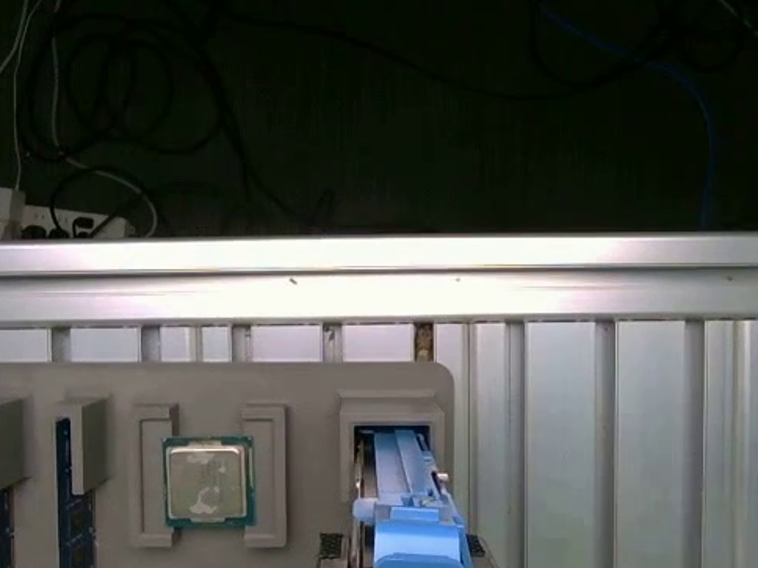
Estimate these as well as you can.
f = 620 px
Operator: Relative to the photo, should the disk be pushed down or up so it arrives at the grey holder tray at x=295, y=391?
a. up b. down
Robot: a
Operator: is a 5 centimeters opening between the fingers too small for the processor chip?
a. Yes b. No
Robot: b
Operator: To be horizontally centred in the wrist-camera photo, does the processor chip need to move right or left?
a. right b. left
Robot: a
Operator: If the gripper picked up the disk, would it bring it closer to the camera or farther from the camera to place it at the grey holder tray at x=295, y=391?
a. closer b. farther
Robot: b
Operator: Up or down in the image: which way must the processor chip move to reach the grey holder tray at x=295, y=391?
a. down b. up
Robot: b
